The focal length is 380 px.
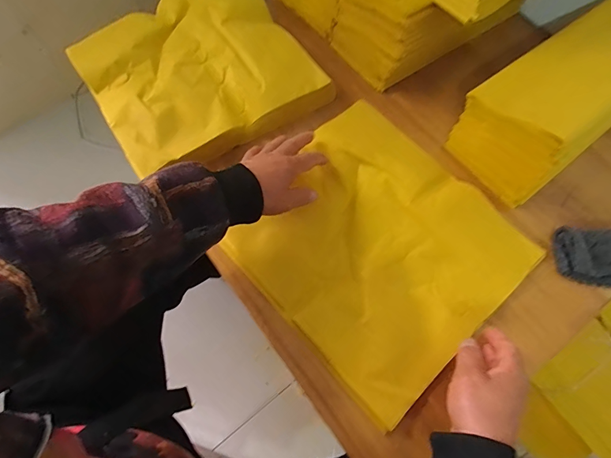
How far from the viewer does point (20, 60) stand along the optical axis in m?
0.873

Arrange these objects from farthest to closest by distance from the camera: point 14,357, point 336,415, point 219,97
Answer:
point 219,97, point 336,415, point 14,357

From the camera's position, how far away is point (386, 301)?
1.417 feet

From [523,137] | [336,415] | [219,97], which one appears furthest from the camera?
[219,97]

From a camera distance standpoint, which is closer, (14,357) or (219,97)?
(14,357)

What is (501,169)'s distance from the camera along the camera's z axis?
48.4 centimetres

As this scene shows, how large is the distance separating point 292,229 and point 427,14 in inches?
12.53

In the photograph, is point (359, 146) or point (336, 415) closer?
point (336, 415)

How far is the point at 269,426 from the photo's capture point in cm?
80.2

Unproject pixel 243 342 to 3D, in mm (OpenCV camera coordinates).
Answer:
(-141, 259, 836)

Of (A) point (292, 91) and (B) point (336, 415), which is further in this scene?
(A) point (292, 91)

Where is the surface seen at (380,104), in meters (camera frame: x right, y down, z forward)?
(0.108, -0.181, 0.562)

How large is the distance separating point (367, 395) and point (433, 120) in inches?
15.46

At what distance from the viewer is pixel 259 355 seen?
32.71 inches

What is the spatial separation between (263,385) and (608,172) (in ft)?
2.346

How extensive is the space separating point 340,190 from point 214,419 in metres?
0.598

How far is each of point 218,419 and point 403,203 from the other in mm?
617

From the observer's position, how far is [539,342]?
44.2cm

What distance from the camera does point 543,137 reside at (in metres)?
0.429

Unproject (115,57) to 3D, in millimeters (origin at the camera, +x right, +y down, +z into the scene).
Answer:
(-255, -229, 495)

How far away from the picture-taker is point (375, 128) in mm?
512

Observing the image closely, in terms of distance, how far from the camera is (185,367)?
2.648ft
